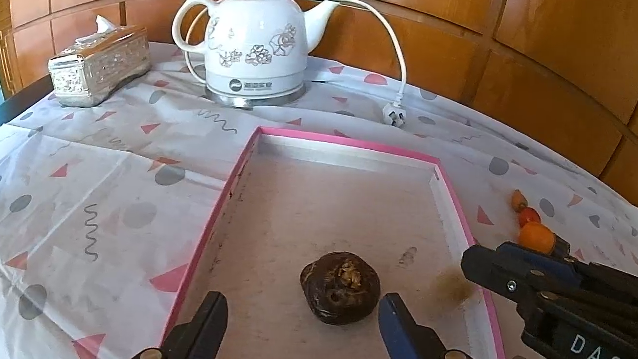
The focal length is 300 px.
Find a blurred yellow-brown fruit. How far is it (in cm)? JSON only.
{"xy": [451, 290], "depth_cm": 20.1}
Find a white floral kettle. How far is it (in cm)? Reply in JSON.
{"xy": [256, 37], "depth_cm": 32.0}
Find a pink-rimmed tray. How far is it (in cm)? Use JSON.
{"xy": [216, 219], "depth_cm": 20.2}
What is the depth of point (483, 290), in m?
0.17
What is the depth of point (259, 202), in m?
0.25
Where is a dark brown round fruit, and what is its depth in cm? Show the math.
Position in the image: (340, 287)
Endpoints: (326, 253), (357, 321)
Size in the image = √((357 − 326)² + (321 − 253)²) = 75 px
Actual size ≈ 4.5 cm
Depth = focal length × actual size ÷ size in the image = 300 × 4.5 ÷ 75 = 18.0 cm
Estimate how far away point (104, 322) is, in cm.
15.4
